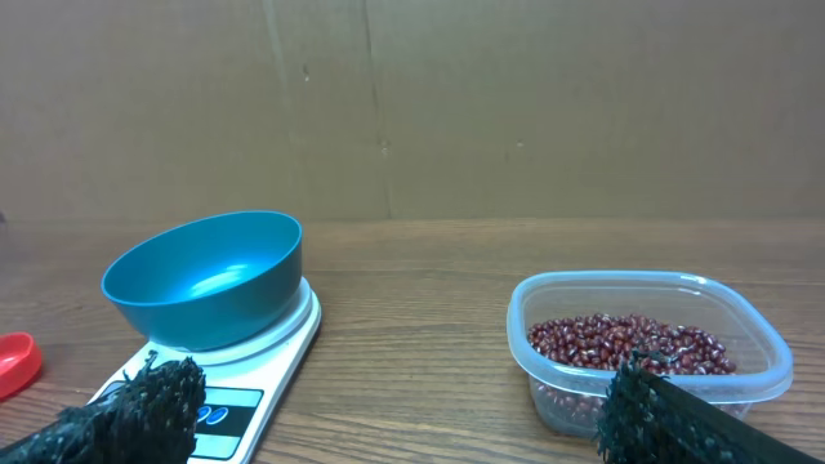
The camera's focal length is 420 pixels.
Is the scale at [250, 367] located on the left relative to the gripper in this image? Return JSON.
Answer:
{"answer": true}
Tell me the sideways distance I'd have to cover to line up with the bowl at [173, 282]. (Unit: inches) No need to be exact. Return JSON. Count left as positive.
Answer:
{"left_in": 9}
